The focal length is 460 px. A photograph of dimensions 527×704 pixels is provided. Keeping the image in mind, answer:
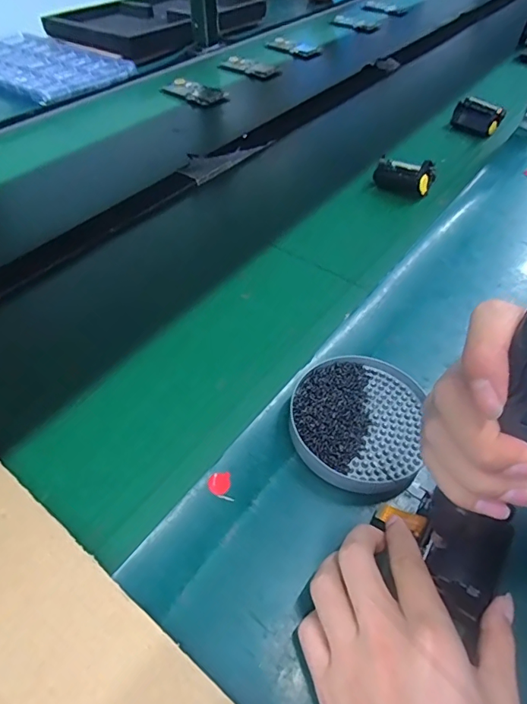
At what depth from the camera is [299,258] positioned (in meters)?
0.53

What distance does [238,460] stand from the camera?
1.163ft

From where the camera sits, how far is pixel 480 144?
28.46 inches

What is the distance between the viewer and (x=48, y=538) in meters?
0.31

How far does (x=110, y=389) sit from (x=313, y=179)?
68.1 cm

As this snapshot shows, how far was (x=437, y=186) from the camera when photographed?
63.5cm

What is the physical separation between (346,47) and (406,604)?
4.448ft

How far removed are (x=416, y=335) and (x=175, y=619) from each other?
0.32 meters

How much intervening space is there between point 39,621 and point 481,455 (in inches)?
10.57

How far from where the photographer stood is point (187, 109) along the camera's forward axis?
32.74 inches

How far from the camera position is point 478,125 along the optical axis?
75.2cm

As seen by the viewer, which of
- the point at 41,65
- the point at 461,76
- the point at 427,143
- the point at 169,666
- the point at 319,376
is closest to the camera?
the point at 169,666

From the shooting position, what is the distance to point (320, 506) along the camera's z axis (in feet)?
1.10

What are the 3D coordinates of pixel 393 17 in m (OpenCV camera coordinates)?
(0.360, -0.924, 1.271)

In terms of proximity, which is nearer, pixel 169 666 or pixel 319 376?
pixel 169 666

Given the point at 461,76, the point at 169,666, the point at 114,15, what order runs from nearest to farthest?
the point at 169,666 < the point at 114,15 < the point at 461,76

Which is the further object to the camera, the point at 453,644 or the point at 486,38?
the point at 486,38

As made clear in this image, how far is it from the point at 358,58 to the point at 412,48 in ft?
0.70

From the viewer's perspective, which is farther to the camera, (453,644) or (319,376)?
(319,376)

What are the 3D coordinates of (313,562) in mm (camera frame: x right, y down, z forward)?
(34, 143, 312)

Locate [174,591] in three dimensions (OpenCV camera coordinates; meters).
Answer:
(-0.057, 0.153, 0.295)

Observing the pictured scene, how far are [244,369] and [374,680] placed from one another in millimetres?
266

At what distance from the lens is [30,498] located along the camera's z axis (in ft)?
1.08
